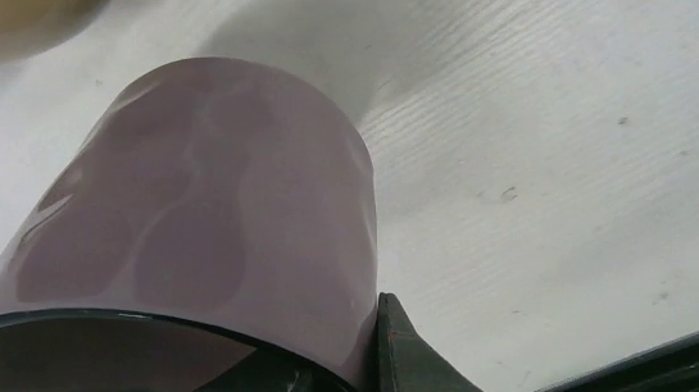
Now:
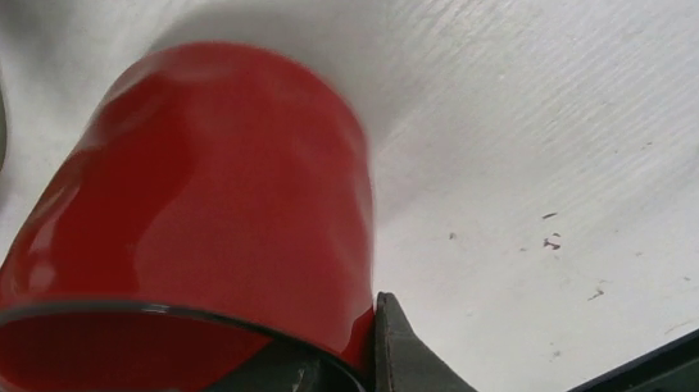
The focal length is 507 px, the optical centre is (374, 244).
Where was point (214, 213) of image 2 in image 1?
moved
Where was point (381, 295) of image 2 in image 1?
on the gripper
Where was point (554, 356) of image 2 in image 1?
[660, 299]
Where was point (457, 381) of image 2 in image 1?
on the gripper
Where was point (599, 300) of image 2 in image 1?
out of view
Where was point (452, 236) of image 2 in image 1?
[623, 121]
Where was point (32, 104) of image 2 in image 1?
out of view
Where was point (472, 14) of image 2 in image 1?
out of view
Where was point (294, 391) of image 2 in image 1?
on the gripper
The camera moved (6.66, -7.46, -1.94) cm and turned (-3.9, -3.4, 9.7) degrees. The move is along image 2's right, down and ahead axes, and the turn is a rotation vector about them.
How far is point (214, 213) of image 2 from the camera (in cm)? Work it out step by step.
In image 1: it moved, so can't triangulate
Estimated depth ~ 9.8 cm
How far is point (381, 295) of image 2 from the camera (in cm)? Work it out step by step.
In image 1: it moves with the camera, so can't triangulate
Estimated depth ~ 13.7 cm
